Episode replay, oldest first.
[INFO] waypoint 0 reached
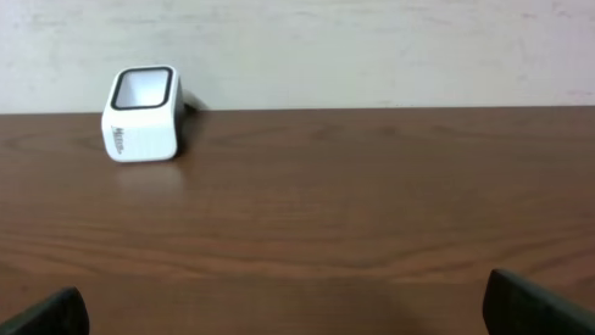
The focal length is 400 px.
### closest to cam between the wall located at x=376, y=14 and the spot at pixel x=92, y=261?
the spot at pixel x=92, y=261

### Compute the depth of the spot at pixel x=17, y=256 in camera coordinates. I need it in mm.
about 341 mm

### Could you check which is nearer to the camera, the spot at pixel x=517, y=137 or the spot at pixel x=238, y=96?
the spot at pixel x=517, y=137

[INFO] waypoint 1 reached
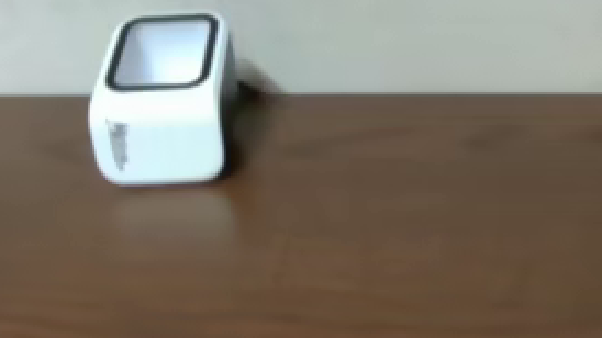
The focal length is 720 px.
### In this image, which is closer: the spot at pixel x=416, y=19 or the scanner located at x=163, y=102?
the scanner located at x=163, y=102

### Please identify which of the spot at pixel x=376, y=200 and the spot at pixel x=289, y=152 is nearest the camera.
the spot at pixel x=376, y=200

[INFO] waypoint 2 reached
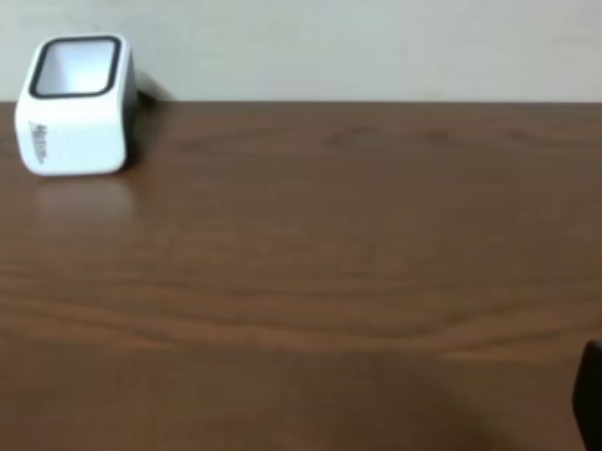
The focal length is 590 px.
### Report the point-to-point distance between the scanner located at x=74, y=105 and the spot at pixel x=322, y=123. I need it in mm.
about 230 mm

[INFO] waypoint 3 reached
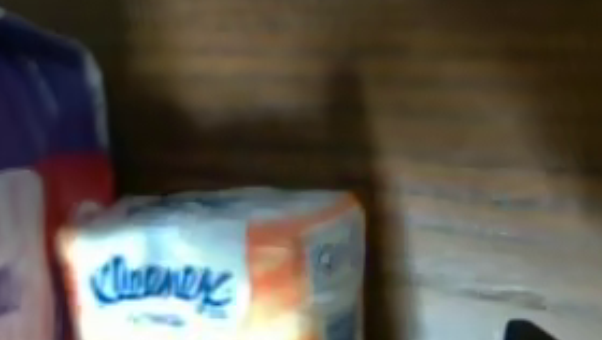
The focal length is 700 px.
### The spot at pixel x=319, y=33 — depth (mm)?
about 134 mm

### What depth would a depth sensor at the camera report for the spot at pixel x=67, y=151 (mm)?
about 138 mm

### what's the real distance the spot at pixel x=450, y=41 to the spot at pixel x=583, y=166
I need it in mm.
about 31 mm

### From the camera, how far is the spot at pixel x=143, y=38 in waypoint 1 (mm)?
about 534 mm

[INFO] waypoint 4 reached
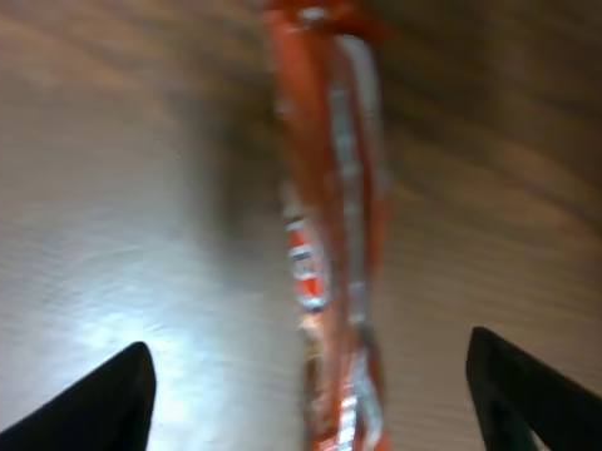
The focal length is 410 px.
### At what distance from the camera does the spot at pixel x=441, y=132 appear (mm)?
about 157 mm

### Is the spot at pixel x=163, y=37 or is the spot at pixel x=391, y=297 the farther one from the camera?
the spot at pixel x=391, y=297

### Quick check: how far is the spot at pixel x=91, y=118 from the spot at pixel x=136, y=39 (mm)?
about 31 mm

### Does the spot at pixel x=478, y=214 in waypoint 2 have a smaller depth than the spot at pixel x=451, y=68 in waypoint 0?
yep

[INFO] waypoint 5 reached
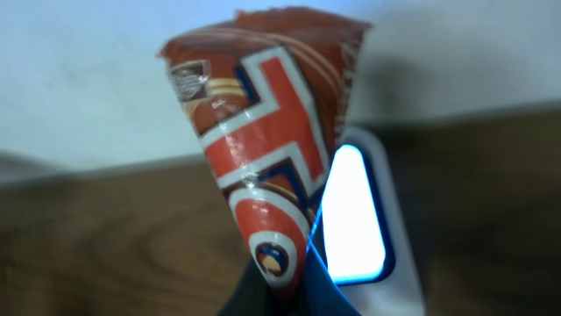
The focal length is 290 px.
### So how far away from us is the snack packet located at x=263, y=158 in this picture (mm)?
about 59 mm

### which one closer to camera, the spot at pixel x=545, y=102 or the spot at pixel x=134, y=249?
the spot at pixel x=545, y=102

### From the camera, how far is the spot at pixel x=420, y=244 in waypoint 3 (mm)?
about 133 mm

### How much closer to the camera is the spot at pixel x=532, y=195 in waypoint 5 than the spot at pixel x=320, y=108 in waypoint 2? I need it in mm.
384 mm

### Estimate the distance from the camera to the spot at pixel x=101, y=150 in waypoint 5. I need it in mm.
about 331 mm

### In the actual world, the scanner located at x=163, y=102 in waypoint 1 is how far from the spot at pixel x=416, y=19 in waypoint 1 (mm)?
about 219 mm

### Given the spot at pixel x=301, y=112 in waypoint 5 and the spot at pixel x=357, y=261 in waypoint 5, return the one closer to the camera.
the spot at pixel x=301, y=112 in waypoint 5

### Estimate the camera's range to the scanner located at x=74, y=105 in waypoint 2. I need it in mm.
about 450 mm

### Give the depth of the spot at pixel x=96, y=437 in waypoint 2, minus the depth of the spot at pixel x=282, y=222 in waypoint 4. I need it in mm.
124 mm

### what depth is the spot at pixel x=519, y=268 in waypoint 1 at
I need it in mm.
about 383 mm

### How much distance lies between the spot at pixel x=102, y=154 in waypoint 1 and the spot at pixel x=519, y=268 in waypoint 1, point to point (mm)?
about 286 mm

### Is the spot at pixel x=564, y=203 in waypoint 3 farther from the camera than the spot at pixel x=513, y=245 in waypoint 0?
nope

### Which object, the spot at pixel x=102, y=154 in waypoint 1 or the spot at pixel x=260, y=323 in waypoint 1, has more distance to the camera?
the spot at pixel x=102, y=154 in waypoint 1

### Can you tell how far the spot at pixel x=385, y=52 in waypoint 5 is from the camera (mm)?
about 183 mm

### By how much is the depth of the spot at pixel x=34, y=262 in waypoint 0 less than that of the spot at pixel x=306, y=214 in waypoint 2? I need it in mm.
97 mm

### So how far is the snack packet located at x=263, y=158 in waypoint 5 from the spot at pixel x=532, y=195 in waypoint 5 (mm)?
about 240 mm

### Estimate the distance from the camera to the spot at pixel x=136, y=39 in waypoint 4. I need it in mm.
about 138 mm

